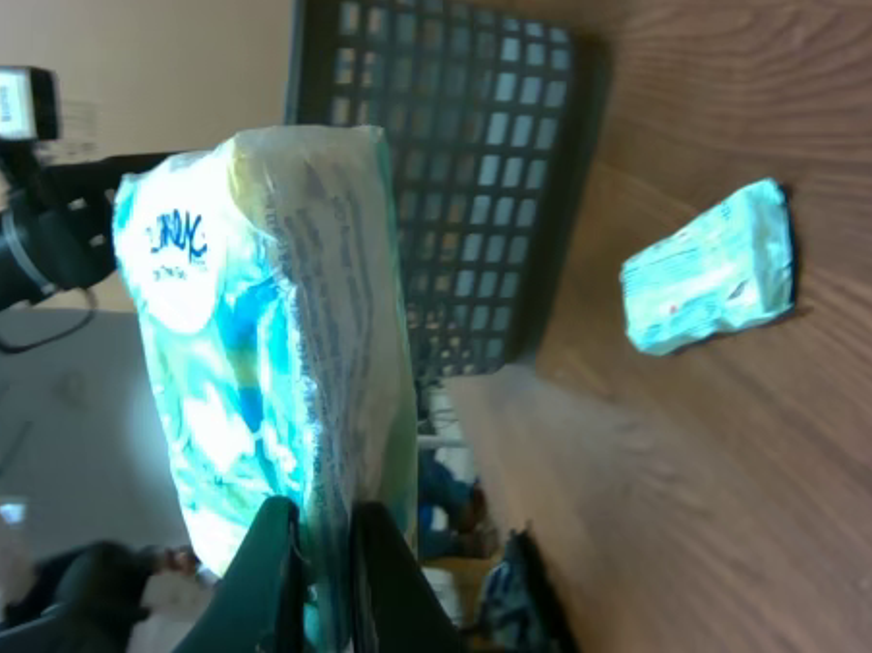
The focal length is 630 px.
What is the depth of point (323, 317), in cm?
8.5
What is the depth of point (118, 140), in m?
0.88
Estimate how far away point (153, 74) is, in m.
0.87
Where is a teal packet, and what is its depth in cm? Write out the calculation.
Pixel: (708, 279)
Edge pixels: (623, 295), (791, 243)
Size in the image = sqrt((791 - 623)**2 + (295 - 243)**2) = 176 px
Physical size ~ 10.8 cm
Distance = focal length * physical size / size in the image = 630 * 10.8 / 176 = 38.7 cm
